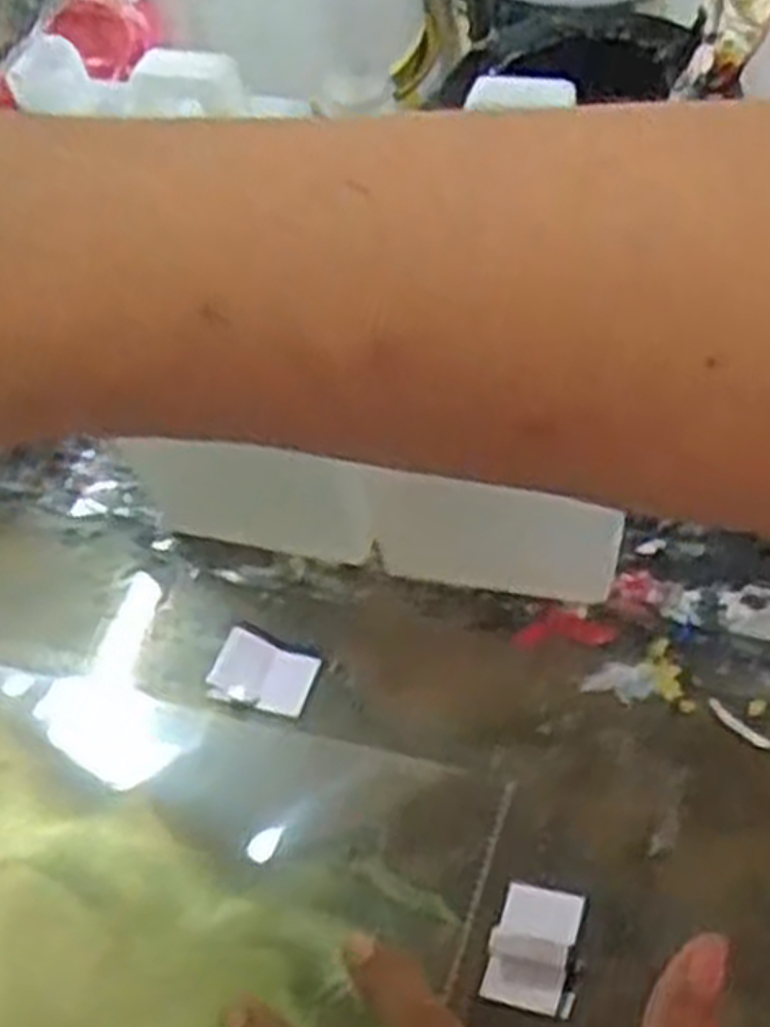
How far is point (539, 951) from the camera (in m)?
0.426
